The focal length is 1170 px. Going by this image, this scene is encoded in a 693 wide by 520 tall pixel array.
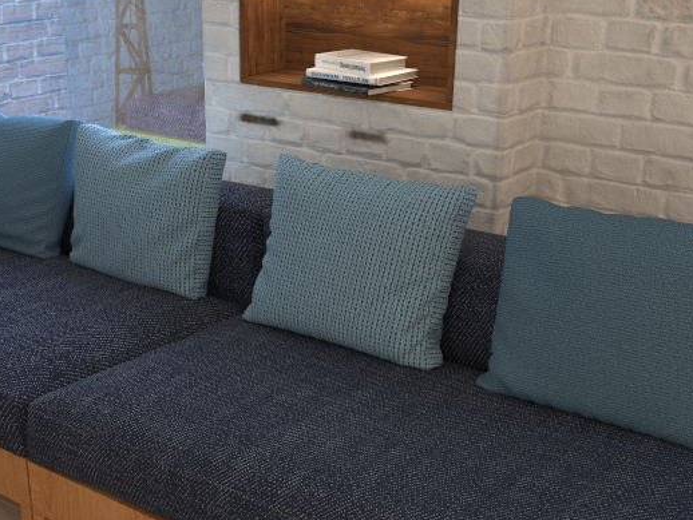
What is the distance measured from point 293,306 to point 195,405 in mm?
430

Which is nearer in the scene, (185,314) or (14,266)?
(185,314)

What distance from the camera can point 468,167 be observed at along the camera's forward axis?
2.91 metres

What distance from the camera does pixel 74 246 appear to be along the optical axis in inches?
130

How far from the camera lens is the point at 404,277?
2563 mm

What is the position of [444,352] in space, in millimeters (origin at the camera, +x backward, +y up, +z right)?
(-2705, -215, 225)

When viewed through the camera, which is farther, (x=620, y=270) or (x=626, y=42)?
(x=626, y=42)

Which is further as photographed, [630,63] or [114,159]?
[114,159]

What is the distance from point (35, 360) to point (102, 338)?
19cm

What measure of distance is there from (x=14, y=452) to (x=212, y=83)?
129cm

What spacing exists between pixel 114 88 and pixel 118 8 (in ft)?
0.87

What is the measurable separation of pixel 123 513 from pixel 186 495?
239 millimetres

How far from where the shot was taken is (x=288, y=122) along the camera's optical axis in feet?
10.6

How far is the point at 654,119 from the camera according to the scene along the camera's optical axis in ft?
9.15

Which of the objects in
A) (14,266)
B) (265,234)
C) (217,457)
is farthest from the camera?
(14,266)

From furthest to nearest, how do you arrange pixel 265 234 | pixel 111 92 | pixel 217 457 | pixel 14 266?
pixel 111 92
pixel 14 266
pixel 265 234
pixel 217 457

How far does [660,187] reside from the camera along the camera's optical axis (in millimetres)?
2816

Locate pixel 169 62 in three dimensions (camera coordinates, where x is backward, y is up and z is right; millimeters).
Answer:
(-3818, 631, -574)

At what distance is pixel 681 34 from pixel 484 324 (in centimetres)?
77

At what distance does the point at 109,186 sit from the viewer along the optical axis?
10.2 ft

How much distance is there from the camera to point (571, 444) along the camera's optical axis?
7.28 ft

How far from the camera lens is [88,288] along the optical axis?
10.1 feet

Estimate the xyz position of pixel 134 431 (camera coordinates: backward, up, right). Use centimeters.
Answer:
(-231, -35, -43)
